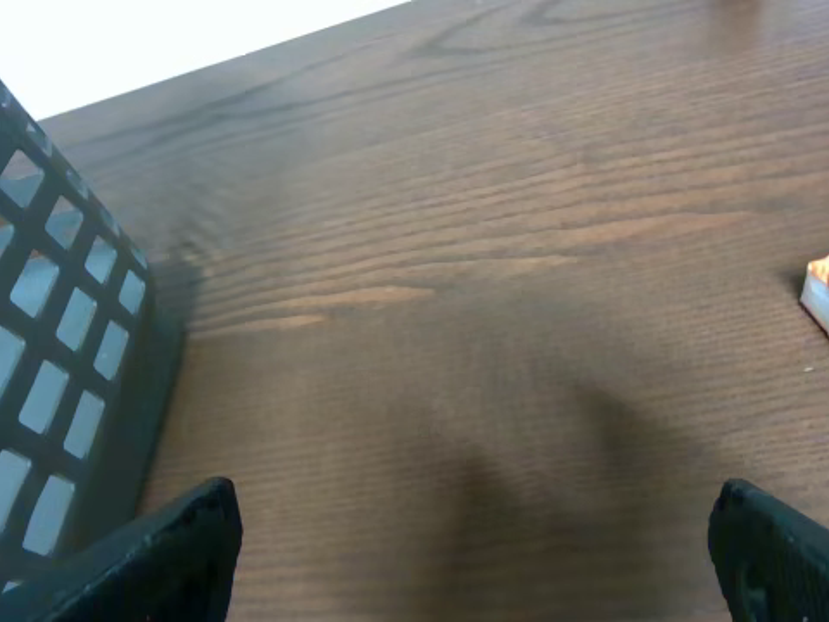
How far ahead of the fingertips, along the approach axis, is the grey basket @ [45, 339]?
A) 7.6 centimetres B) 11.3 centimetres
B)

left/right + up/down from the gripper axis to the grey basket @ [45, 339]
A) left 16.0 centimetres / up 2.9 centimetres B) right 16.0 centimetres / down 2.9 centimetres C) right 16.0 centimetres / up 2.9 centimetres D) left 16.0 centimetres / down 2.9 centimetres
D)

